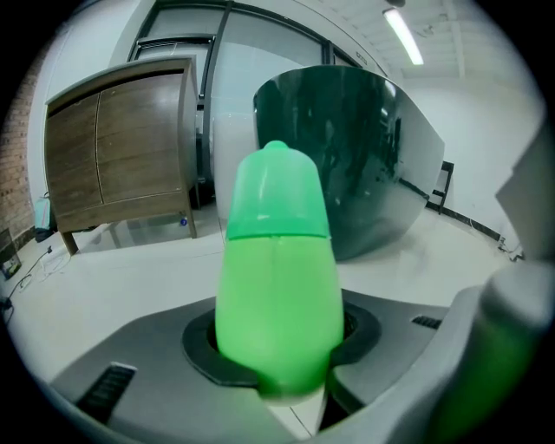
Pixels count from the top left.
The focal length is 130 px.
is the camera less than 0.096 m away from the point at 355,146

No

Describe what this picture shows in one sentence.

A grey gripper holds a green bottle-shaped object in a bright room with a pale floor, a wooden cabinet and a large dark green curved object behind it.

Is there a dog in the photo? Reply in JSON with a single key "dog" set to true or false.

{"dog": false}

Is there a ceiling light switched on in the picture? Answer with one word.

Yes

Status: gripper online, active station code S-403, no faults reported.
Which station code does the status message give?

The station code is S-403.

